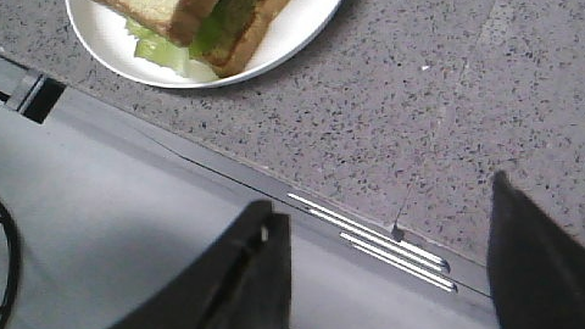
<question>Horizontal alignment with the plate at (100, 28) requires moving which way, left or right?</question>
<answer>The plate? left.</answer>
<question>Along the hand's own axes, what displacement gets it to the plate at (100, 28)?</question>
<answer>It's 16.8 cm to the left, 2.9 cm down and 24.8 cm forward in the gripper's frame.</answer>
